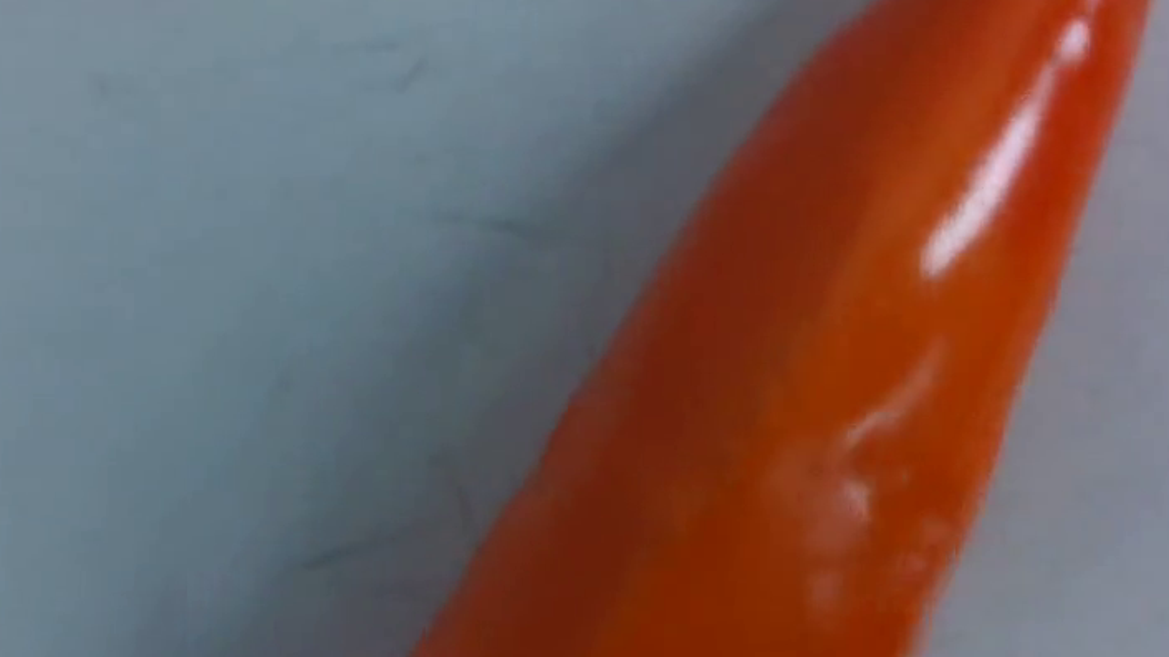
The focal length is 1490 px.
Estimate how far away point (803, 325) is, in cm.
8.7
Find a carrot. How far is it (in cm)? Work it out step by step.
Position in the image: (724, 512)
Opposite edges: (563, 416), (919, 624)
Apparent size = √((919 − 563)² + (624 − 416)²) = 412 px
Real size ≈ 2.5 cm
Distance = focal length × real size ÷ apparent size = 1490 × 2.5 ÷ 412 = 9.0 cm
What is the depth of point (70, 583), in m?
0.122
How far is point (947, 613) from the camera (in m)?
0.110
